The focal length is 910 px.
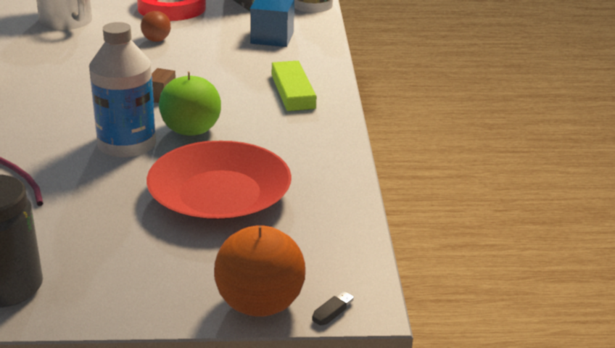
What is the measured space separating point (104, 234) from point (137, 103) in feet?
0.553

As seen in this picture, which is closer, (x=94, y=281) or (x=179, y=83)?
(x=94, y=281)

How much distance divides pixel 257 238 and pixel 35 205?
0.948ft

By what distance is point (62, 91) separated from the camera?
1158 mm

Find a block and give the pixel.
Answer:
[294,85]

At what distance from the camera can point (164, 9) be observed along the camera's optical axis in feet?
4.427

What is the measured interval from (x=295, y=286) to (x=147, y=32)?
2.009 feet

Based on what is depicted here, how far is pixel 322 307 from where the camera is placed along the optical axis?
2.643 ft

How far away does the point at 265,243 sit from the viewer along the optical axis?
30.50 inches

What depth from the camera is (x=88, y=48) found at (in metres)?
1.269

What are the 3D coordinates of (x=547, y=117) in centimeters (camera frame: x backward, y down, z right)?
(-252.2, -15.8, 66.3)

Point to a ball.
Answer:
(155,26)

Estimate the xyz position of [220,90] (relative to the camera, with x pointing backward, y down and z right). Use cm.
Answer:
(-117.4, -10.8, -11.3)

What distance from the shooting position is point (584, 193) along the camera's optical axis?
2.195m

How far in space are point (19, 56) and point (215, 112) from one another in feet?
1.172

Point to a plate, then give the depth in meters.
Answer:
(219, 179), 0.986 meters

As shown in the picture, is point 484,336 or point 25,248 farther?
point 484,336

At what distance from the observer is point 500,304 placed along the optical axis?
1.837 meters

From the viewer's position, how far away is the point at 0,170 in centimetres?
99.7

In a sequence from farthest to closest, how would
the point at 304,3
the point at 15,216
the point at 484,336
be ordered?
the point at 484,336
the point at 304,3
the point at 15,216
